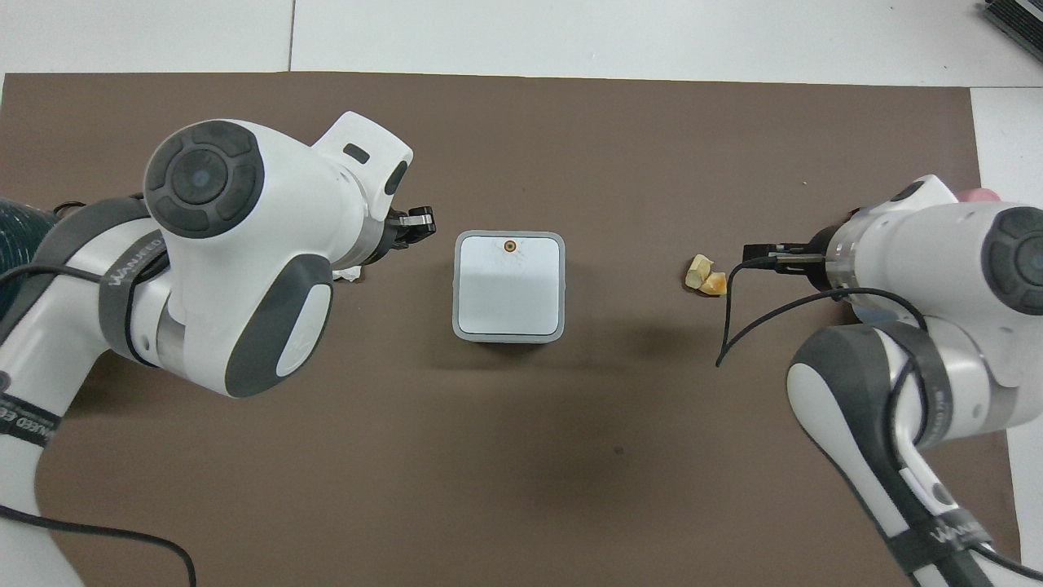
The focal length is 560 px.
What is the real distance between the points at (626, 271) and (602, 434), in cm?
25.7
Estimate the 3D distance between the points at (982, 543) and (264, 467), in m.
0.830
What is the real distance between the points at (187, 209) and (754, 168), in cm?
84.5
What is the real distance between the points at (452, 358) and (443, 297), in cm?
9.6
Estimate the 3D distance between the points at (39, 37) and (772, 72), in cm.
123.5
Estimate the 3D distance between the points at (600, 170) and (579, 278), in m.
0.183
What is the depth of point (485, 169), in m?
0.909
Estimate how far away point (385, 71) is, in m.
0.930
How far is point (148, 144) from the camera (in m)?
0.913
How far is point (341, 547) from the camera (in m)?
0.823
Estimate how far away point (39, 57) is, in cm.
93.9
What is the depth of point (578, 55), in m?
0.939
